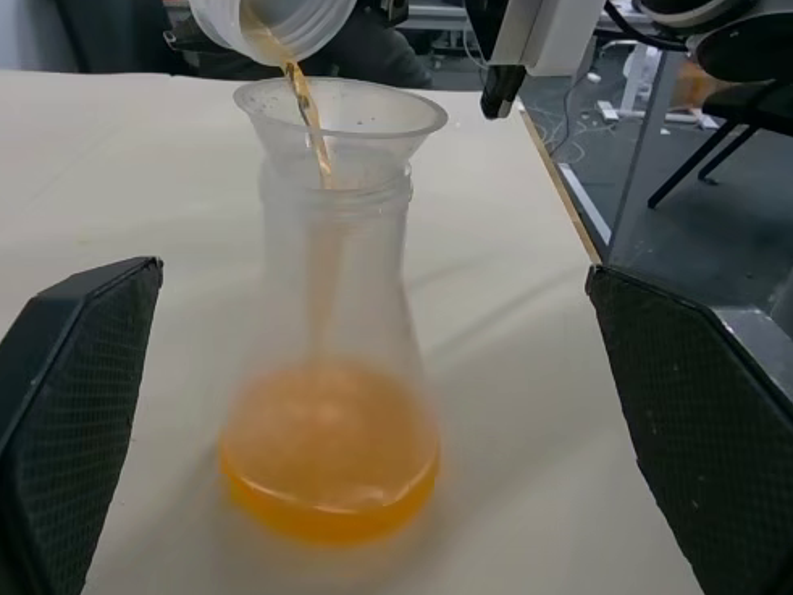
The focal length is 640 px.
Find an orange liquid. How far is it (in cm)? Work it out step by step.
Location: (315, 482)
Edges: (220, 450), (438, 450)
Size in the image = 438 - 220 = 218 px
Real size ≈ 8.2 cm
Depth = focal length * real size / size in the image = 640 * 8.2 / 218 = 24.1 cm
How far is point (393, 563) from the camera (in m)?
0.210
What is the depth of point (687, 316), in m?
0.076
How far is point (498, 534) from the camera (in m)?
0.220
